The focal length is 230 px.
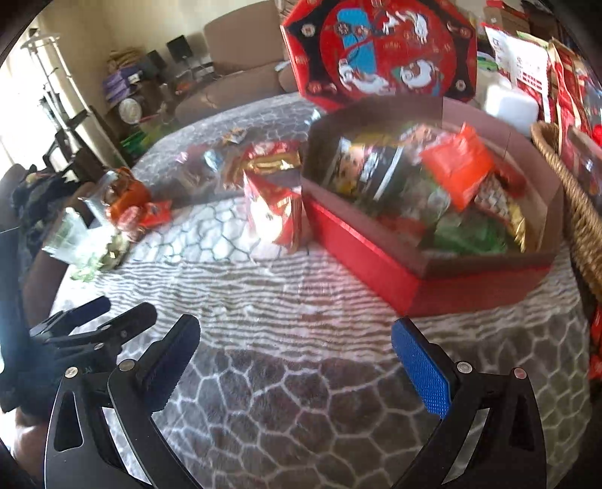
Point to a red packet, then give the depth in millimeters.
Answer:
[275,211], 181 millimeters

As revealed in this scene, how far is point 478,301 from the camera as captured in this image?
0.122m

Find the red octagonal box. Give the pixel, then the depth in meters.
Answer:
[376, 260], 0.136 meters

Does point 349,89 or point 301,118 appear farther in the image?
point 301,118

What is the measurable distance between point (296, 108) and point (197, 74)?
4.194ft

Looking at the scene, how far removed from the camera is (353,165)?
181 millimetres

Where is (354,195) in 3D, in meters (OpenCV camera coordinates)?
(0.047, -0.044, 0.179)

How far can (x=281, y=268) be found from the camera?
0.202m

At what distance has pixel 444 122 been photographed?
23.7 centimetres

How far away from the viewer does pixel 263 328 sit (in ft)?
0.568

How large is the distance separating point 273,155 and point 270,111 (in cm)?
24.8

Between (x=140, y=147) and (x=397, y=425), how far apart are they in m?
1.786

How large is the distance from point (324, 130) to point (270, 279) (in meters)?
0.169

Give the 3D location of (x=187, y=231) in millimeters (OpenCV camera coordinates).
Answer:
(-138, -23, 271)

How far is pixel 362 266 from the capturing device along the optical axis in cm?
15.8

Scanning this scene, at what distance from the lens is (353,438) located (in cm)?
10.9

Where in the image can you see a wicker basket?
(572,182)

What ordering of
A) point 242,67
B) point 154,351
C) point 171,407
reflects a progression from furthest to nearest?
point 242,67, point 171,407, point 154,351

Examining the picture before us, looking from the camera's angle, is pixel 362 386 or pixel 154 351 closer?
pixel 154 351

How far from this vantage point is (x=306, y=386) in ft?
0.457
